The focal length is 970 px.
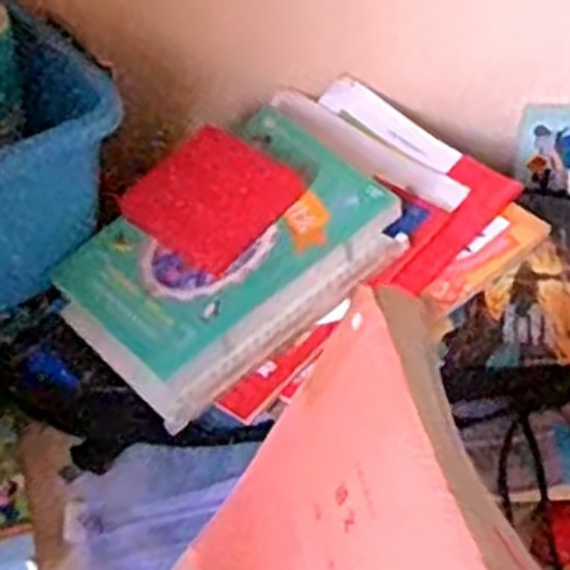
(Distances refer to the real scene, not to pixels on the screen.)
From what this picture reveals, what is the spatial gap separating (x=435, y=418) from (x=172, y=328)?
1.156ft

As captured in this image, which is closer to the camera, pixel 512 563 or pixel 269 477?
pixel 512 563

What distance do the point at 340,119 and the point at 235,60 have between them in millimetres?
95

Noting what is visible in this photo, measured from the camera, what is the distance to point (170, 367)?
659 millimetres

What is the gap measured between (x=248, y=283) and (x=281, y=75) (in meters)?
0.206

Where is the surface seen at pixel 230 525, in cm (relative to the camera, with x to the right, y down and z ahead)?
(-2.6, 12.0, 48.6)

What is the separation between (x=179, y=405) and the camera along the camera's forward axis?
64.7 centimetres

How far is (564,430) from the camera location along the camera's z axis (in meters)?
0.670

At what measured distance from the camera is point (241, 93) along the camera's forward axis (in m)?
0.810

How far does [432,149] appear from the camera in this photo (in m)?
0.779

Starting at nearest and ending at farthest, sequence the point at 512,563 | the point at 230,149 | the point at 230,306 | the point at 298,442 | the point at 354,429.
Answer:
the point at 512,563, the point at 354,429, the point at 298,442, the point at 230,306, the point at 230,149

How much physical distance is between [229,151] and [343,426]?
0.398 m

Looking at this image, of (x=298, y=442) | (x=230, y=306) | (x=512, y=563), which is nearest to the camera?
(x=512, y=563)

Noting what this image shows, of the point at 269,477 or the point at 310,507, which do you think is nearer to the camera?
the point at 310,507

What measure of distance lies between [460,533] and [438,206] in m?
0.457

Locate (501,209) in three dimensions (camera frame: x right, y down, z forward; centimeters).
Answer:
(16.7, -5.8, 73.9)

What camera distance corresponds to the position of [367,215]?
70.8 cm

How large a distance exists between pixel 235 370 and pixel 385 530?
1.042 feet

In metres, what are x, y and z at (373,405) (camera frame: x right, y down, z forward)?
(0.036, 0.048, 0.386)

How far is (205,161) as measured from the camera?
2.495ft

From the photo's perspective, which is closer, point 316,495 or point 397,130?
point 316,495

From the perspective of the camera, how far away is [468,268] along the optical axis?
2.332ft

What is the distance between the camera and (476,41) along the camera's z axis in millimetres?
781
